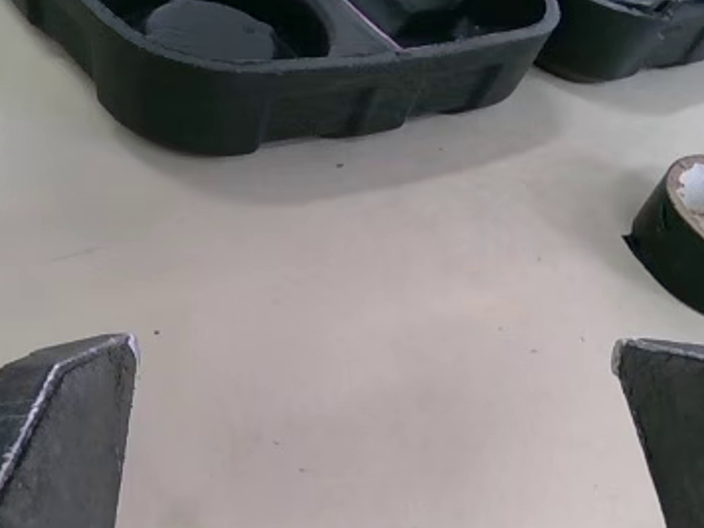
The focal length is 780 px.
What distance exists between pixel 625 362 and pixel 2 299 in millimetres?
122

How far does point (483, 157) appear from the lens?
23.9cm

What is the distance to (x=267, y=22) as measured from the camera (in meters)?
0.233

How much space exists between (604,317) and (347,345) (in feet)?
0.243

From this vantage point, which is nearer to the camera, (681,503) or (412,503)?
(681,503)

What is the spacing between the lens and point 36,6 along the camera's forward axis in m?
0.217

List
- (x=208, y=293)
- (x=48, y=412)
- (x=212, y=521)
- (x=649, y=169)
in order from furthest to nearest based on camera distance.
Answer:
(x=649, y=169) → (x=208, y=293) → (x=212, y=521) → (x=48, y=412)

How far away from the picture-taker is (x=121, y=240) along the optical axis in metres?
0.179

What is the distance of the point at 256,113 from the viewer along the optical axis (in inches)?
7.64

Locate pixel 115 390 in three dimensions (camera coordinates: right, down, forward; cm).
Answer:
(-2.9, 1.6, 9.4)

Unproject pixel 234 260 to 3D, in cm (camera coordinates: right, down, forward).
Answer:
(-2.7, -0.1, 18.3)

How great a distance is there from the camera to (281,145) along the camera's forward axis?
21.5 centimetres

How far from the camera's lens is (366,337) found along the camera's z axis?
17.9 cm

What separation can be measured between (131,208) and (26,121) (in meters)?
0.039

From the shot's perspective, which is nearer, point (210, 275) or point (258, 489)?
point (258, 489)

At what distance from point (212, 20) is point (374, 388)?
0.117m

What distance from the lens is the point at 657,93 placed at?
0.971 ft

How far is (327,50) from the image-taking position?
0.215 m

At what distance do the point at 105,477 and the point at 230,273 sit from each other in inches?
3.86

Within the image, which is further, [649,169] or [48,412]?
[649,169]

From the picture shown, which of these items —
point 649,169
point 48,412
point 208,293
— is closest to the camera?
point 48,412

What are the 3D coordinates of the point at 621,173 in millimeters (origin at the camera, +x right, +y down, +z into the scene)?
(86, -28, 254)
